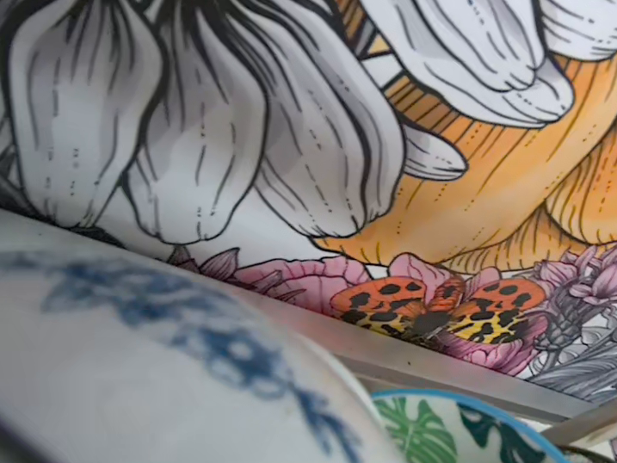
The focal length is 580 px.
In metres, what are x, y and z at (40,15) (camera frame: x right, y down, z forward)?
(-0.072, -0.056, 0.188)

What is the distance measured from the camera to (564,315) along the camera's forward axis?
0.373 metres

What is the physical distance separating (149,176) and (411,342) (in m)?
0.207

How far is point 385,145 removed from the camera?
235mm

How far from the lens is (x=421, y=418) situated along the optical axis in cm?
14.8

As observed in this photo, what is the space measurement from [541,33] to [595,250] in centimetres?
16.1

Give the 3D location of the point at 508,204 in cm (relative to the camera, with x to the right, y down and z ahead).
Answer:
(9.9, -1.2, 27.0)

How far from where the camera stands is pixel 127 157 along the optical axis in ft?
0.761

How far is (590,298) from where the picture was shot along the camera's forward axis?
35.5 cm

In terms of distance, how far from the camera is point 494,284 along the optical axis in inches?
12.95

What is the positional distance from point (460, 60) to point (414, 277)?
0.457ft

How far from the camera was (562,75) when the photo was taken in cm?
21.1

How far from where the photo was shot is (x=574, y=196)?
269 millimetres

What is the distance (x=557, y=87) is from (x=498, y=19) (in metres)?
0.043

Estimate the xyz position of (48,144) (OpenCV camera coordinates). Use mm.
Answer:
(-85, -27, 226)

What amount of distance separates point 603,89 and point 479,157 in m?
0.057

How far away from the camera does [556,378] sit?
18.56 inches
